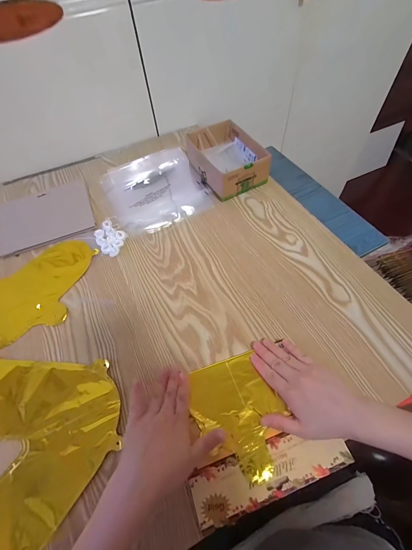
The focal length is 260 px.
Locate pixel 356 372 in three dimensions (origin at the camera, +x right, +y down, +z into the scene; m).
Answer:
(0.214, 0.140, 0.367)

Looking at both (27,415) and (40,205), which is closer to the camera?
(27,415)

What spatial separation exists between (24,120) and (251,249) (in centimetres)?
59.0

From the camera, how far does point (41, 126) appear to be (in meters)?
0.603

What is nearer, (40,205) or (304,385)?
(304,385)

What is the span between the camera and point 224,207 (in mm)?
567

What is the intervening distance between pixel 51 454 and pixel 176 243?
0.378 metres

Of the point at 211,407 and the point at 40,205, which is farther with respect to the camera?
the point at 40,205

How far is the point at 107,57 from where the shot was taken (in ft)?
1.893

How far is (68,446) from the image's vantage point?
1.108ft

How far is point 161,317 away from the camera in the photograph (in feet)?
1.417

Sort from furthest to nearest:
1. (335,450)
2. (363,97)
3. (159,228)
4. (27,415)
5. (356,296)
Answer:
(363,97)
(159,228)
(356,296)
(27,415)
(335,450)

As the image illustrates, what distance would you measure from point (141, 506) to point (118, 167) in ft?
2.213

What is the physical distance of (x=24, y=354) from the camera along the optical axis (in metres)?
0.410

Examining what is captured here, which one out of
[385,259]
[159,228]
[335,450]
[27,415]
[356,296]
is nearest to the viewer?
[335,450]

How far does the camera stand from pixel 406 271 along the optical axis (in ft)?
2.352

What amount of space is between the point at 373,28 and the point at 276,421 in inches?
54.20

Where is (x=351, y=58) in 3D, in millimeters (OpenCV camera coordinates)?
(604, -903, 1071)

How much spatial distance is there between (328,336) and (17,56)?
30.83 inches

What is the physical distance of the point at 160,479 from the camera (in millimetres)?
267

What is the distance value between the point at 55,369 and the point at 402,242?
3.228ft

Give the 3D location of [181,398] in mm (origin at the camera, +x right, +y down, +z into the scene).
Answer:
(-33, 166, 346)

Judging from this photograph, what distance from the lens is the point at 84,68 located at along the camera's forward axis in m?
0.569
